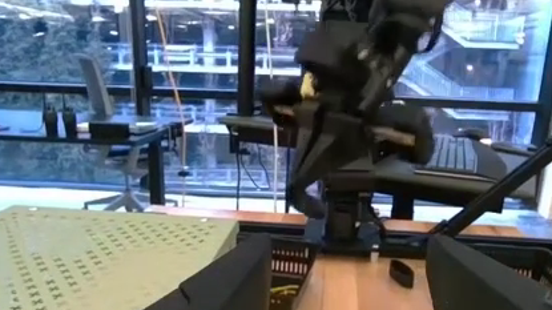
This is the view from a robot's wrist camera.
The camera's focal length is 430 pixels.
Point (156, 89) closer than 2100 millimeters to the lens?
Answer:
no
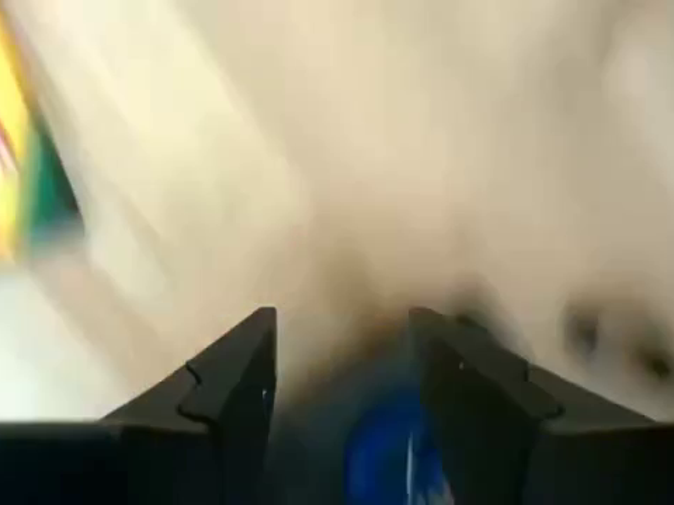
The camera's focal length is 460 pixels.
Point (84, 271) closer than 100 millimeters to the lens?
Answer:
no
